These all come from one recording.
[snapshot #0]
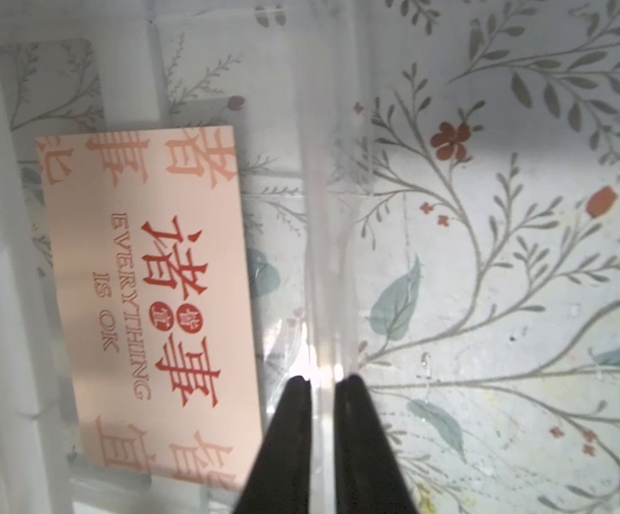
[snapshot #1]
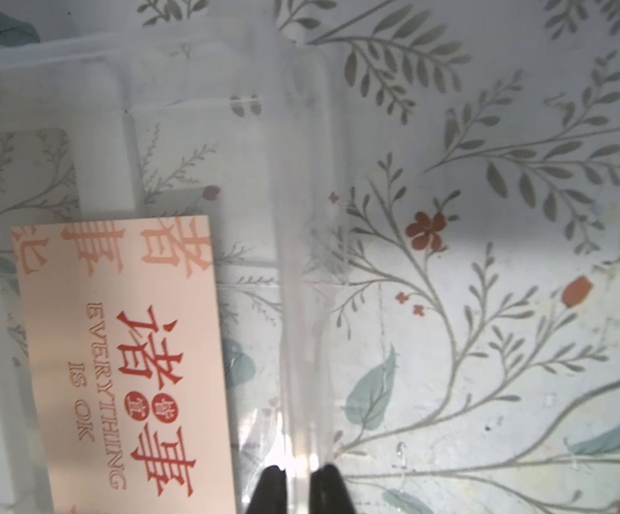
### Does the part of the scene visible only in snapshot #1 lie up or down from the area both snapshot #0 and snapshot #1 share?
up

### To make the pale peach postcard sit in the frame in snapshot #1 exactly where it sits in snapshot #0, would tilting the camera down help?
yes

